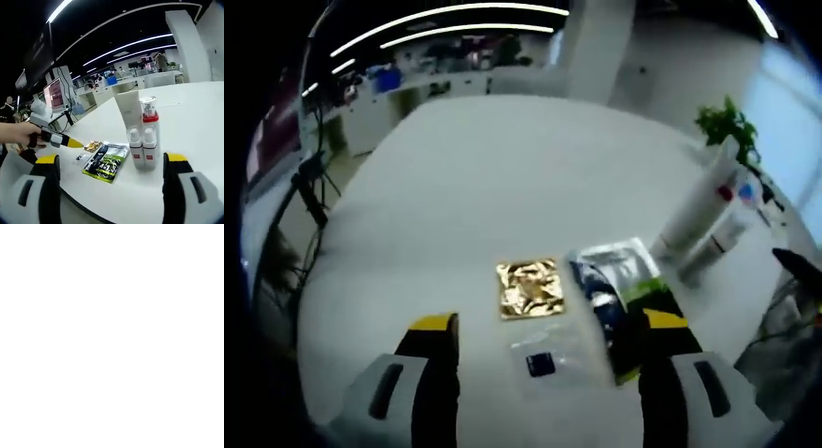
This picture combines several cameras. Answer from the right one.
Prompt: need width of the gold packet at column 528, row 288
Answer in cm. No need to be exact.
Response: About 6 centimeters

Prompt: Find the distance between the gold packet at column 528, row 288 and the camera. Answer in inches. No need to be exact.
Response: About 8 inches

